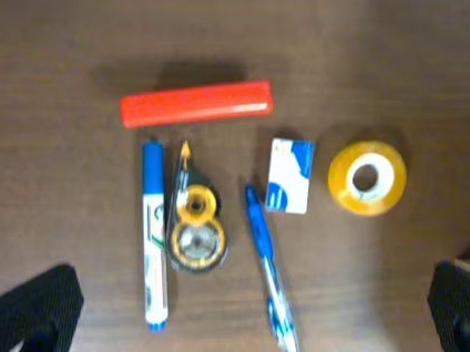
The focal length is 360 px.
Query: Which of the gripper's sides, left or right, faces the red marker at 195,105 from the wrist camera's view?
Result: Left
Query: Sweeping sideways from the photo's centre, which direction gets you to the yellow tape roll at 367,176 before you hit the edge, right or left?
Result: Right
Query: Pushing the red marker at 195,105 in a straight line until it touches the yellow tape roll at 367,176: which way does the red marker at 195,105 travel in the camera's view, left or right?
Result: Right
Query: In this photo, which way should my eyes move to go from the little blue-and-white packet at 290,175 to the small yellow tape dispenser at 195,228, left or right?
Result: Left
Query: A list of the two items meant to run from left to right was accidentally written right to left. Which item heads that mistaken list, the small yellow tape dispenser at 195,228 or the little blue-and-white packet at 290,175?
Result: The little blue-and-white packet
